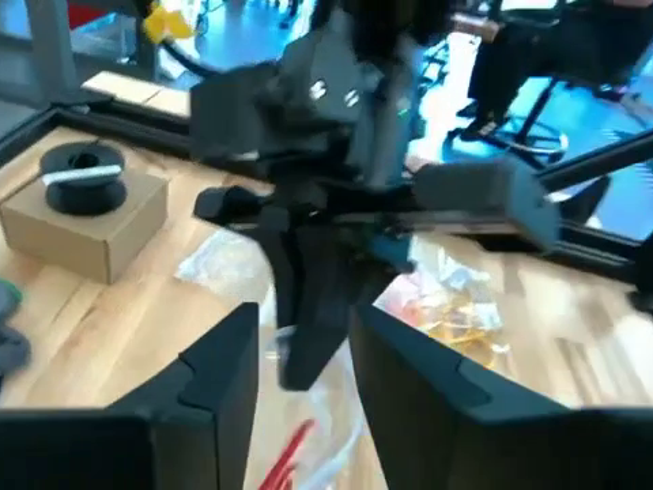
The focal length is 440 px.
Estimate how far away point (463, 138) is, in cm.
264.9
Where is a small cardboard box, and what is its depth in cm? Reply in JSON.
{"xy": [91, 245], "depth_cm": 35.9}
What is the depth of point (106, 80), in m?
0.679
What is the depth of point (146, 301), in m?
0.377
